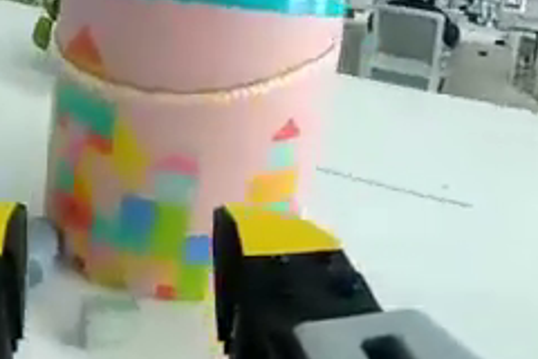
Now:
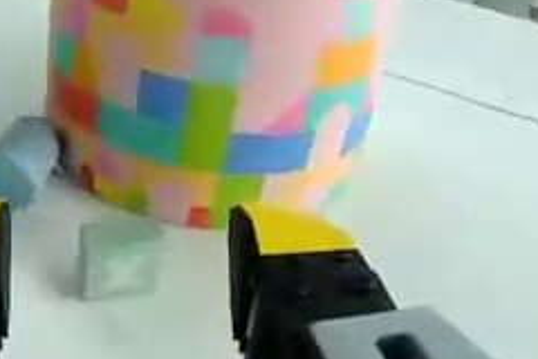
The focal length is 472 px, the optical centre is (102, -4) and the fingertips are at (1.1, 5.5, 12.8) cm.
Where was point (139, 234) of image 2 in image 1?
[121, 306]
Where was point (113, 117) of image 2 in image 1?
[102, 224]
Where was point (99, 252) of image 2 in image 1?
[94, 313]
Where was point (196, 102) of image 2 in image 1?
[160, 216]
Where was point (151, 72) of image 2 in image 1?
[129, 195]
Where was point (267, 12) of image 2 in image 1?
[210, 157]
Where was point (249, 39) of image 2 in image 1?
[197, 175]
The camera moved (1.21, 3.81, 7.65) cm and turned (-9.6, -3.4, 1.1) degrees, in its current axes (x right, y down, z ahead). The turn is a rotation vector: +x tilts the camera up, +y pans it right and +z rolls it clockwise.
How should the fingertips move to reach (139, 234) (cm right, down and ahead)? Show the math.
Same point in image 1: (121, 306)
Lens distortion: too large to triangulate
Estimated depth: about 15.3 cm
Right of the camera: about 1.3 cm
Down from the camera: about 8.5 cm
Offset = (right, down, depth) - fingertips = (1.3, 8.5, 15.3) - (1.1, 5.5, 12.8) = (0.2, 3.0, 2.5) cm
Between the fingers? no
